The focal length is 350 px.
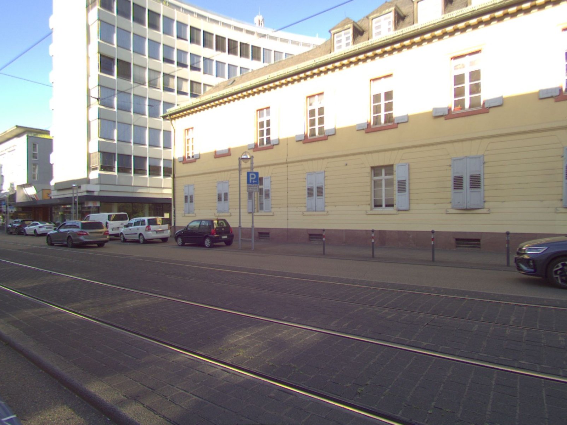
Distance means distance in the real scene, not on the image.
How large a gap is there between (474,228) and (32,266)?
1576cm

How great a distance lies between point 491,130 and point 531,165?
1.82 meters

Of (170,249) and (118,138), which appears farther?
(118,138)

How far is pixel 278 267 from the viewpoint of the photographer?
1105cm

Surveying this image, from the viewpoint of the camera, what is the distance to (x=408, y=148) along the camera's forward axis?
1583 cm

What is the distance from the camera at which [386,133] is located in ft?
53.8

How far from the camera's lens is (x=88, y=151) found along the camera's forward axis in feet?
114

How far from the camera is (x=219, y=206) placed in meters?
23.0

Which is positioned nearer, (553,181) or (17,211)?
(553,181)

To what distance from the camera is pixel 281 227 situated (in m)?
19.9

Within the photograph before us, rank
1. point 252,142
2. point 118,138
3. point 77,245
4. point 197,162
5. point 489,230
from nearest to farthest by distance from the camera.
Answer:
point 489,230 < point 77,245 < point 252,142 < point 197,162 < point 118,138

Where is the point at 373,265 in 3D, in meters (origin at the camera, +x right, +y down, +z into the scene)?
(2.86, 1.63, 11.50)

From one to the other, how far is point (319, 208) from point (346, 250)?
3.49 m

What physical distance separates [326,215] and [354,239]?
1.95m

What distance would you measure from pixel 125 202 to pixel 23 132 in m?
29.7

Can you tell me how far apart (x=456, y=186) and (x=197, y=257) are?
35.4 feet

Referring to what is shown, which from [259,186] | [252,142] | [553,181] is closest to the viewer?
[553,181]

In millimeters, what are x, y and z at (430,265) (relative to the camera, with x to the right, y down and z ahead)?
(4522, 1582, 11290)

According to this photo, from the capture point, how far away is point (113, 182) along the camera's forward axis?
35004 millimetres

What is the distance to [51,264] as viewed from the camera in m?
10.9

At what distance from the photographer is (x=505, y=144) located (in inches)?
542

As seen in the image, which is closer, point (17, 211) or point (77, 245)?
point (77, 245)

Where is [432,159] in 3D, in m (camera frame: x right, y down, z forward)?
(6.20, -2.17, 15.26)
